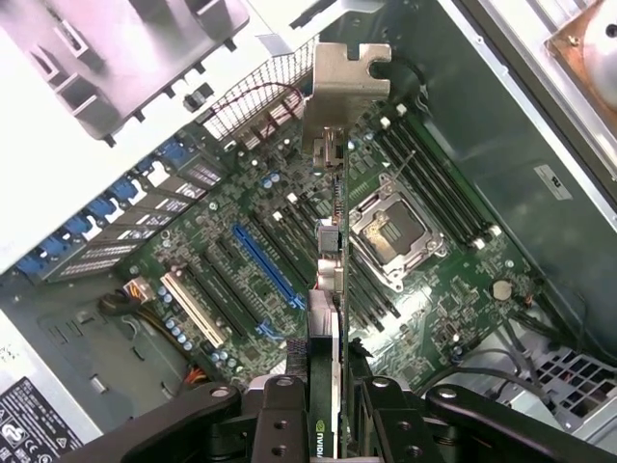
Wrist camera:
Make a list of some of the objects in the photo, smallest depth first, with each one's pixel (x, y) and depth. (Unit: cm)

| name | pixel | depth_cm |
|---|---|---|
| grey plastic panel | [113, 370] | 27.7 |
| grey plastic panel | [484, 122] | 28.0 |
| black cable | [538, 392] | 31.1 |
| white PCI slot | [172, 284] | 36.2 |
| black RAM slot | [212, 300] | 36.4 |
| black RAM slot | [259, 225] | 36.8 |
| blue PCIe slot | [242, 234] | 36.8 |
| black RAM slot | [228, 285] | 36.8 |
| black RAM slot | [293, 216] | 37.0 |
| black RAM slot | [385, 143] | 37.1 |
| black RAM slot | [439, 169] | 37.2 |
| black RAM slot | [358, 267] | 37.2 |
| black RAM slot | [359, 308] | 37.2 |
| metal CPU socket | [391, 233] | 37.2 |
| green motherboard | [245, 254] | 37.3 |
| black RAM slot | [417, 163] | 37.3 |
| grey plastic panel | [106, 60] | 38.9 |
| black cable | [515, 340] | 39.0 |

